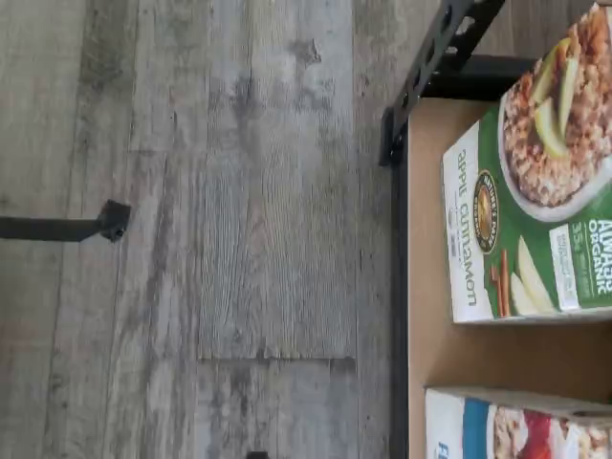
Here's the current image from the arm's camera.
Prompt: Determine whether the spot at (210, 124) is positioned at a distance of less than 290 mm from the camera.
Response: No.

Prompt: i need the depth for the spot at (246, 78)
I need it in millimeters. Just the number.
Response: 517

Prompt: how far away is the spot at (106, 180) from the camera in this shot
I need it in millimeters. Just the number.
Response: 496

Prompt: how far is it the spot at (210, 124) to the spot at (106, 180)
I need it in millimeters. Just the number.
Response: 101

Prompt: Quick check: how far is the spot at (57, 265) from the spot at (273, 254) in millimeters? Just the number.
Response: 179

